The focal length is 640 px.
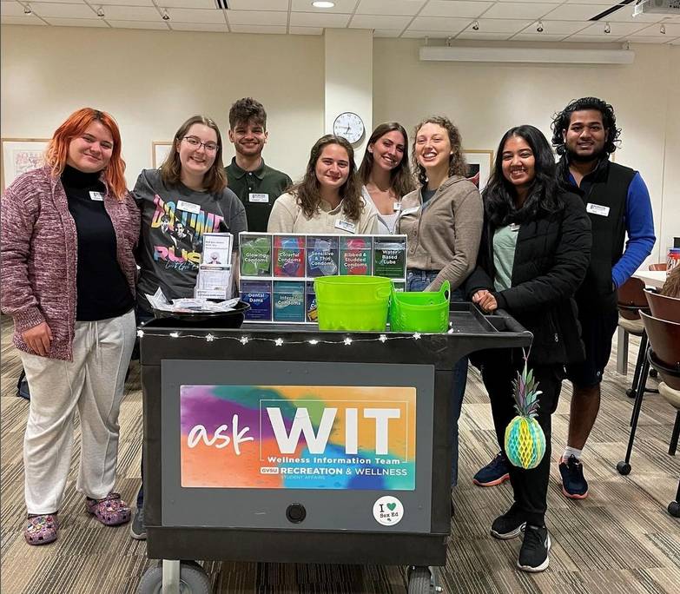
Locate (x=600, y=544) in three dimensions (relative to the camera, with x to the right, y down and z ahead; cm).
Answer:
(100, 95, 244)

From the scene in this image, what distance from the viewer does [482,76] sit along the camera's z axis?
693 centimetres

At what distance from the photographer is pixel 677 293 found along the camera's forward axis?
2.91 meters

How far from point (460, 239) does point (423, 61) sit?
5.00 meters

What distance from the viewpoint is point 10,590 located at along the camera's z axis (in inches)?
82.5

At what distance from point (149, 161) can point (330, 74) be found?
2104 mm

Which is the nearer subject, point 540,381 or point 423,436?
point 423,436

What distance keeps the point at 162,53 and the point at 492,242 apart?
5.32 metres

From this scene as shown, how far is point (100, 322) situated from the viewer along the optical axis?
238 centimetres

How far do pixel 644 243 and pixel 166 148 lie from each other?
5277 millimetres

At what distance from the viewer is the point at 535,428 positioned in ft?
6.18

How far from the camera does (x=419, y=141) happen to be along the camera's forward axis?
2557 millimetres

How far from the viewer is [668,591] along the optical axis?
214 centimetres

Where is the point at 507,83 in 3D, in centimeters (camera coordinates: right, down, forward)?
(184, -234, 697)

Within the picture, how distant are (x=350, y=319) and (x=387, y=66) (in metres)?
5.63

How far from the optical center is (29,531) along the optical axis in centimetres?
240

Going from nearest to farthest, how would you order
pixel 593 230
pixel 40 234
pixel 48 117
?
pixel 40 234 → pixel 593 230 → pixel 48 117

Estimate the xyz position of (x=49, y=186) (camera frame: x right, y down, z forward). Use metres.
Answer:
(-1.02, -0.39, 2.23)

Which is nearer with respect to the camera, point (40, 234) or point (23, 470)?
point (40, 234)

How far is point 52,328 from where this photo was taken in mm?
2256

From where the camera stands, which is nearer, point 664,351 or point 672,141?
point 664,351

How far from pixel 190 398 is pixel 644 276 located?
3.53 metres

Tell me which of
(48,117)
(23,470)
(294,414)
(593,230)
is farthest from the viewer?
(48,117)
